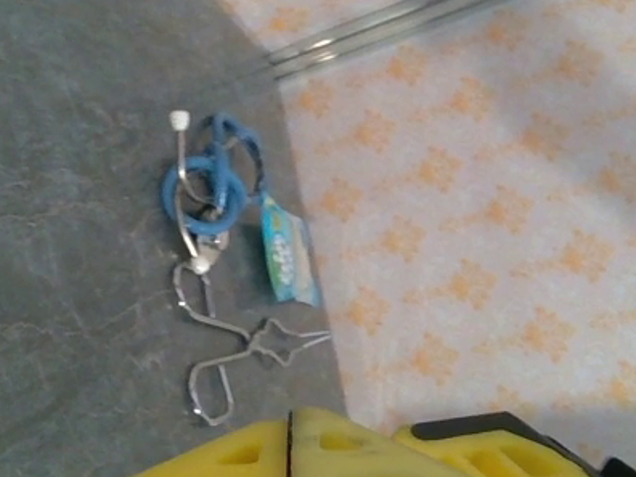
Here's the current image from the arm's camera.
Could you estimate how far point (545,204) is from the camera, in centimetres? approximately 70.9 centimetres
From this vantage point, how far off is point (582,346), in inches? approximately 26.4 inches
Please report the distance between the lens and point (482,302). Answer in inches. approximately 28.0 inches
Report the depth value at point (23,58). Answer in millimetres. approximately 315 millimetres
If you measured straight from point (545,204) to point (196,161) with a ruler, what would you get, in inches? approximately 17.0 inches
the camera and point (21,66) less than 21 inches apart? yes
